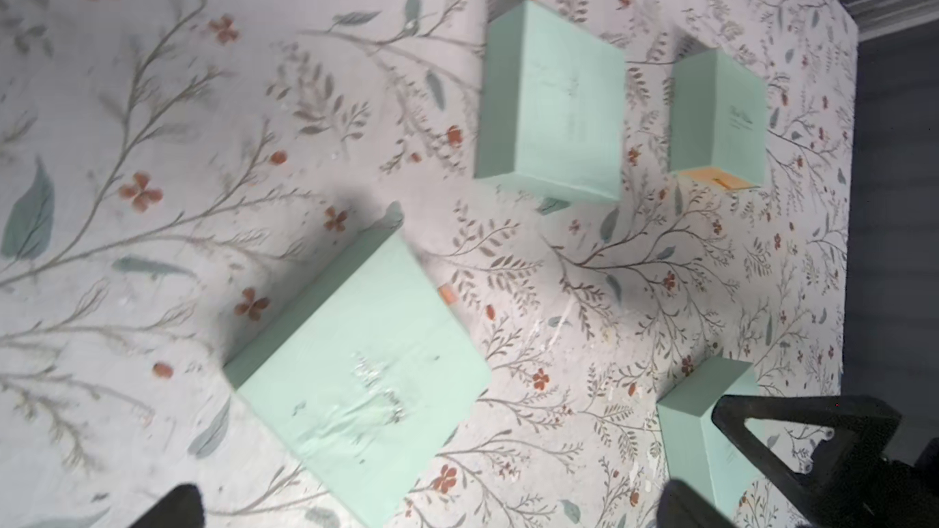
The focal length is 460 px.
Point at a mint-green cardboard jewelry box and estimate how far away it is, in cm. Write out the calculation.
Location: (365, 372)
Edges: (294, 454), (447, 307)
Span in pixels = √((447 − 294)² + (454 − 307)²) = 212 px
Physical span ≈ 9.0 cm
Depth = focal length × physical span / span in pixels = 460 × 9.0 / 212 = 19.5 cm
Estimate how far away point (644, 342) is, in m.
0.37
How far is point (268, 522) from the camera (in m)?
0.21
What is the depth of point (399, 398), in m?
0.21
